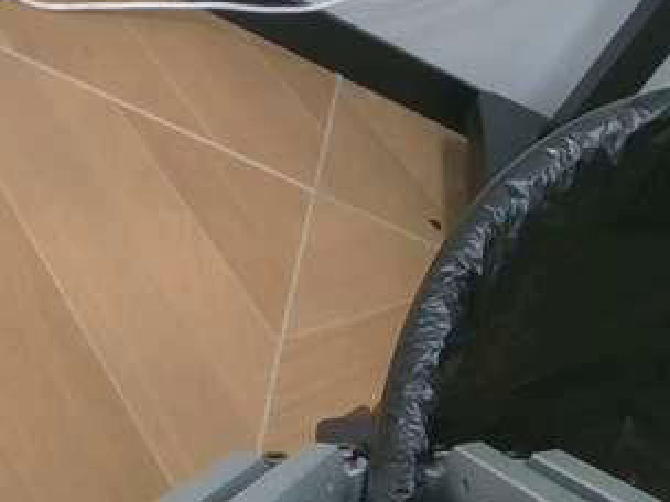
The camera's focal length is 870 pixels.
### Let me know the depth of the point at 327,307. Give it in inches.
approx. 28.4 in

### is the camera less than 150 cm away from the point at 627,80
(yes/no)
yes

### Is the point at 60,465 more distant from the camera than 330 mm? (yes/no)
yes

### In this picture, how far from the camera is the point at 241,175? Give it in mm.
approx. 795 mm

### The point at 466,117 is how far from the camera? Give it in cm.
approx. 101.7 cm

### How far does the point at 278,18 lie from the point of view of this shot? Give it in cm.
approx. 96.4 cm

